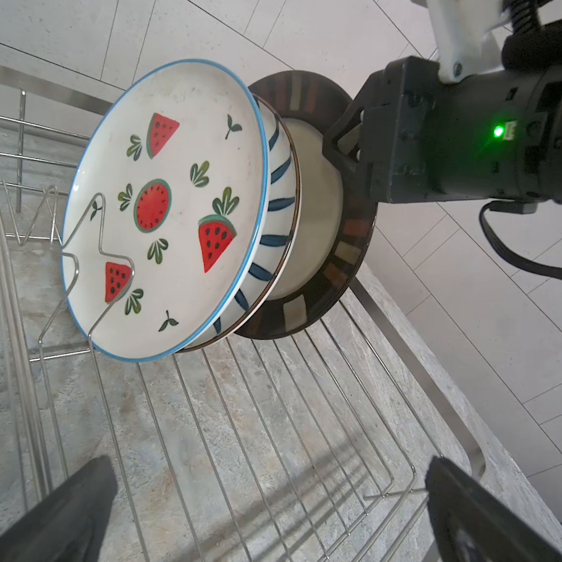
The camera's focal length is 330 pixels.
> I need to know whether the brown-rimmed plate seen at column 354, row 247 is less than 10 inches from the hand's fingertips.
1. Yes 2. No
1
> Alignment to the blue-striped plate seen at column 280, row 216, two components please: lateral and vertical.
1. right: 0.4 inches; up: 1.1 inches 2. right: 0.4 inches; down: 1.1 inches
1
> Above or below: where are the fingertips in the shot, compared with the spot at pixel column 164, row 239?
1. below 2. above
1
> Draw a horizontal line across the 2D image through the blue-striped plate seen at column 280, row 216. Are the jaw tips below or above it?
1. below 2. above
1
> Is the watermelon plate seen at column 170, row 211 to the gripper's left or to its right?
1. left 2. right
1
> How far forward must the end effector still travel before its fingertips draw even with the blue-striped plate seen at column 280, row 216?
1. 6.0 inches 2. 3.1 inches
1
